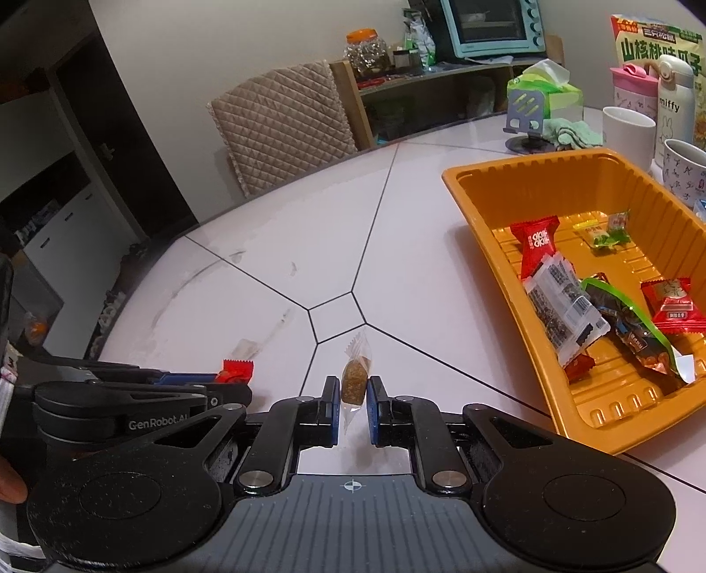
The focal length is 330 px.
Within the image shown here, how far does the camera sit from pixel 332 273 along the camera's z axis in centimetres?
34.0

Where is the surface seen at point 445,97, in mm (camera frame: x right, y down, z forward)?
(409, -914, 1207)

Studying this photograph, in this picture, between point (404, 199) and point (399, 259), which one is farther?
point (404, 199)

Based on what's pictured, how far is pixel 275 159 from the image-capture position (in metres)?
1.048

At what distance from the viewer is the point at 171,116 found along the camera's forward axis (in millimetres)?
1027

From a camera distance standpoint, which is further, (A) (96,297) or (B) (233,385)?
(A) (96,297)

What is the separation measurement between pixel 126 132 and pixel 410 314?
10.003 ft

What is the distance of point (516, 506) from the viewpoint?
0.148 ft

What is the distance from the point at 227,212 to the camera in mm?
561

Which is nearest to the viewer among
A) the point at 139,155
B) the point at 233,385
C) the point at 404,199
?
the point at 233,385

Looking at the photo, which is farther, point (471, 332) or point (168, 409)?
point (471, 332)

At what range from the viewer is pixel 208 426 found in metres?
0.080

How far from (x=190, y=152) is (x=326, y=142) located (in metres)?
0.598

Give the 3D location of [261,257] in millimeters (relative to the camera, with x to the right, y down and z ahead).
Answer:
(-116, -59, 406)

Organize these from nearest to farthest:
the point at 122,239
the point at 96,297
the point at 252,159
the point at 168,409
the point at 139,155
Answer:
1. the point at 168,409
2. the point at 252,159
3. the point at 96,297
4. the point at 139,155
5. the point at 122,239

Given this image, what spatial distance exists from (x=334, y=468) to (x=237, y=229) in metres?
0.407

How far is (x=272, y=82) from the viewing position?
89.5 centimetres

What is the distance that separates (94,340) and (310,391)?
229.4cm

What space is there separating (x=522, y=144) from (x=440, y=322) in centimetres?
38.2

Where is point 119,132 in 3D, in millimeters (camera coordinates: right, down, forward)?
(-2022, -1492, 2026)

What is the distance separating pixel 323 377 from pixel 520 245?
21.7 cm

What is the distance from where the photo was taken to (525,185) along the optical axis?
0.924ft

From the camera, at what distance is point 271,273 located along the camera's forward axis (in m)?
0.375
